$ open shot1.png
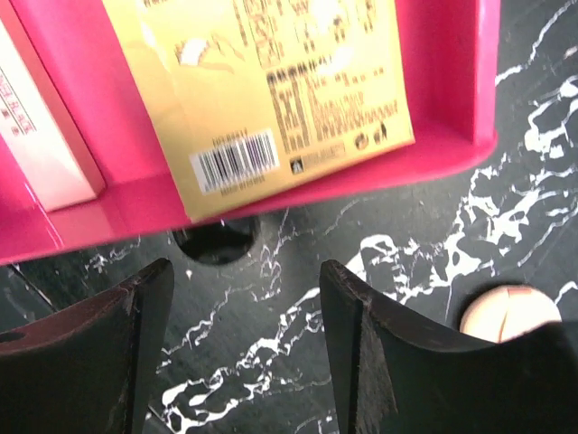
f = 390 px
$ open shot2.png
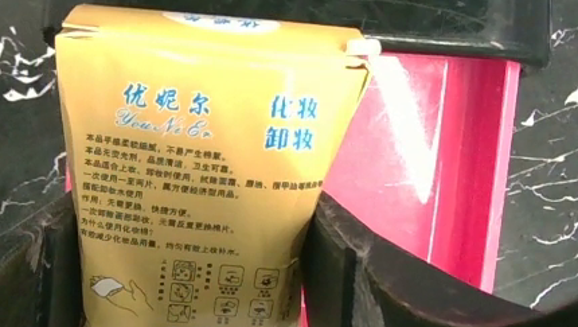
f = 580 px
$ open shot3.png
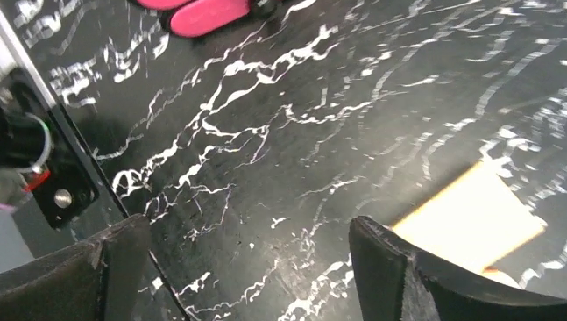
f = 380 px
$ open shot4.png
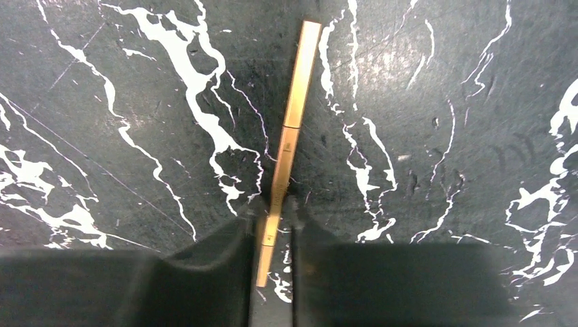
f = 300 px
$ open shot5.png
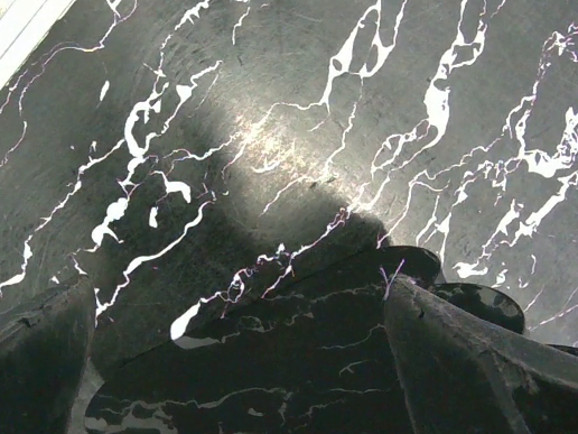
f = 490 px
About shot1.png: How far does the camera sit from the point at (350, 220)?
247 millimeters
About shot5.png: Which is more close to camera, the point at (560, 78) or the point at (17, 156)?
The point at (17, 156)
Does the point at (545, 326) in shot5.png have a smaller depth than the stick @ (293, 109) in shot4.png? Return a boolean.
False
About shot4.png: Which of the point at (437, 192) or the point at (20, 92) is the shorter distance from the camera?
The point at (20, 92)
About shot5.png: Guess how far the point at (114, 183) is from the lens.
246 millimeters
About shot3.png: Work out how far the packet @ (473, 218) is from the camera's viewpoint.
300 millimeters
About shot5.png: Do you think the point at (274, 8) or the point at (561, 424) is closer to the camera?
The point at (561, 424)
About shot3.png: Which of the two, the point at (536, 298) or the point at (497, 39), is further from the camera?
The point at (497, 39)
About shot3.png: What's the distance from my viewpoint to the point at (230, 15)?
372 millimeters
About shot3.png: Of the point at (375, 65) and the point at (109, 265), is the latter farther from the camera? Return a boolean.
False
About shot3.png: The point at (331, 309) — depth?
347 millimeters
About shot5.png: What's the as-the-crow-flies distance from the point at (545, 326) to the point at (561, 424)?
294 millimeters
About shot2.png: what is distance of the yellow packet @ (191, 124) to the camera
107 millimeters
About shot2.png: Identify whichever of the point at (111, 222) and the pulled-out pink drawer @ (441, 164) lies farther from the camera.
The pulled-out pink drawer @ (441, 164)
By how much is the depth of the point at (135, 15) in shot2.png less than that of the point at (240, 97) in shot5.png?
145 millimeters
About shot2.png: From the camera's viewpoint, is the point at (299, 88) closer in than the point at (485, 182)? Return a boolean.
True
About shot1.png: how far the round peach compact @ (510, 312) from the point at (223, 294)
179 millimeters
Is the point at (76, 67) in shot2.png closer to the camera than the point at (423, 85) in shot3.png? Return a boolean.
True
